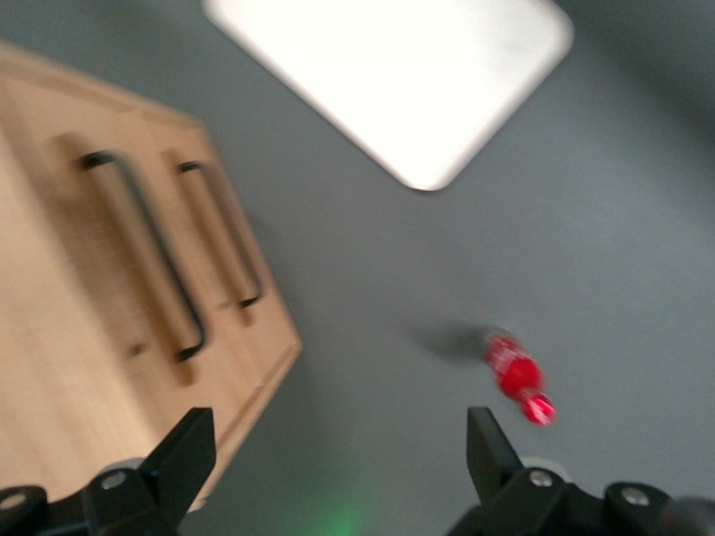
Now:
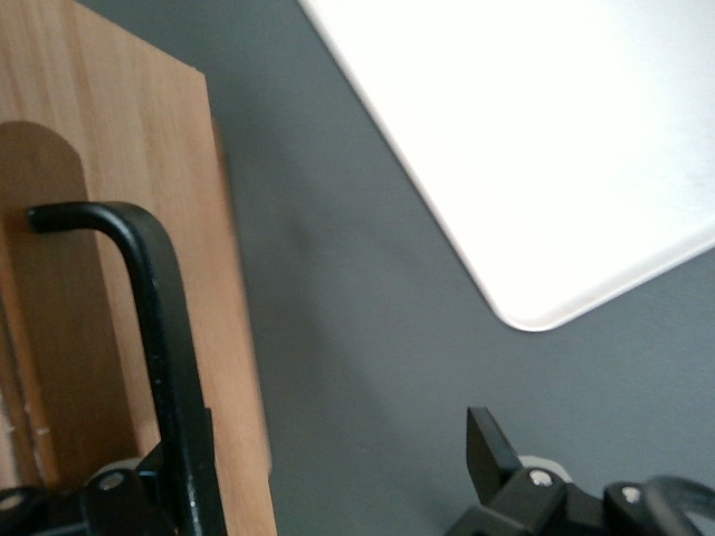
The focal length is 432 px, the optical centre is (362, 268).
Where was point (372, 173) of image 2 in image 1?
[310, 125]
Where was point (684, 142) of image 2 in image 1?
[485, 51]
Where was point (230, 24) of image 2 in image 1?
[194, 57]
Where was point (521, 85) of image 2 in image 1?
[382, 44]
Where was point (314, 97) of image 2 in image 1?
[260, 88]
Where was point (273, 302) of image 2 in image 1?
[271, 229]
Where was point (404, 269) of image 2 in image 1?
[348, 179]
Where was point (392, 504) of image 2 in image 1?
[388, 341]
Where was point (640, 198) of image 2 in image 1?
[472, 91]
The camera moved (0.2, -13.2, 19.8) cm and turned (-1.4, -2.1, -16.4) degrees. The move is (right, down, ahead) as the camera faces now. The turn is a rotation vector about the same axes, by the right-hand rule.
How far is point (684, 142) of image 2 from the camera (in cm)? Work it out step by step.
Match in image 1: (485, 51)
Lens distortion: small
Corrected for the turn = (485, 51) rotated by (1.4, 2.1, 16.4) degrees = (563, 82)
Disparity in x = 563 - 684 = -121 px
Pixels from centre = 563 - 362 = 201 px
Depth = (focal length * move right - pixels from centre * move ahead) / disparity = (432 * 0.2 - 201 * 19.8) / (-121) = (86.4 - 3979.8) / (-121) = -3893.4 / (-121) = 32.2 cm
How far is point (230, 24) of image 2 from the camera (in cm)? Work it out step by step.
Match in image 1: (194, 57)
Lens distortion: small
Corrected for the turn = (194, 57) rotated by (1.4, 2.1, 16.4) degrees = (277, 9)
Disparity in x = 277 - 230 = 47 px
Pixels from centre = 277 - 362 = -85 px
Depth = (focal length * move right - pixels from centre * move ahead) / disparity = (432 * 0.2 - (-85) * 19.8) / 47 = (86.4 - (-1683)) / 47 = 1769.4 / 47 = 37.6 cm
